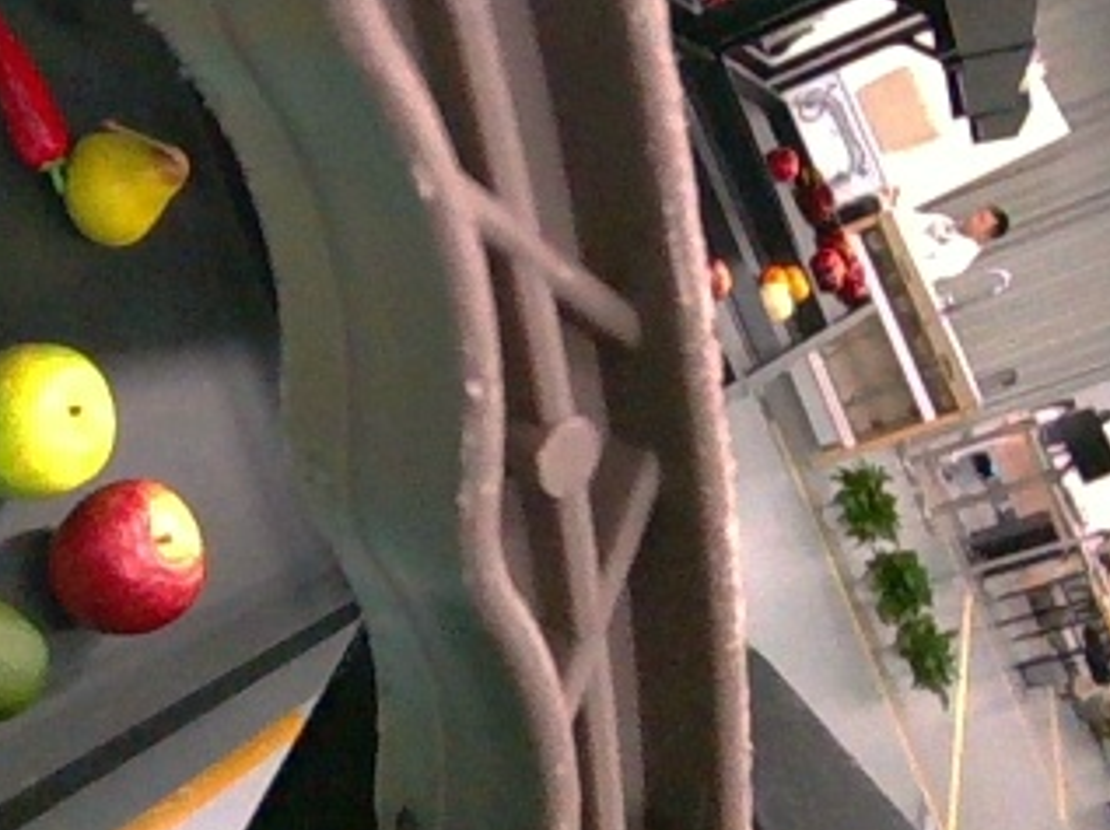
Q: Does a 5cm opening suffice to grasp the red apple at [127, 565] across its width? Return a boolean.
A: false
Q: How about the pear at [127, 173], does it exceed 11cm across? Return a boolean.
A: false
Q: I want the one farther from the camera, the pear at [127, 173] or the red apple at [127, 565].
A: pear
